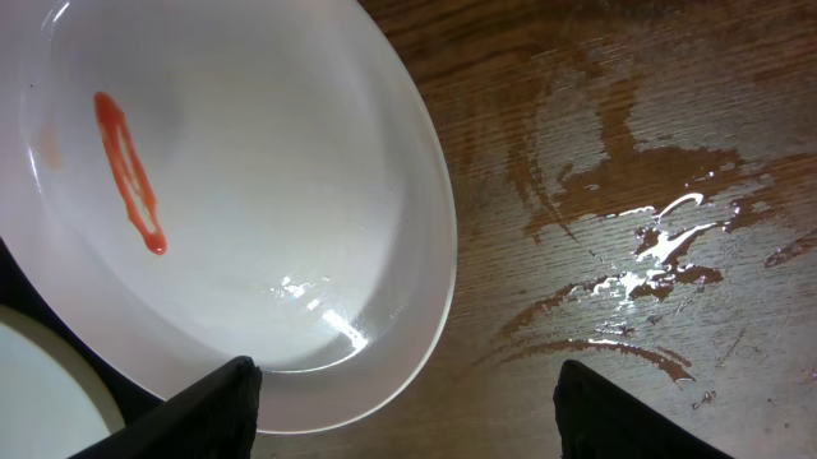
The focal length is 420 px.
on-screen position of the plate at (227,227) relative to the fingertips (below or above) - Above
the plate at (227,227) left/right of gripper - Left
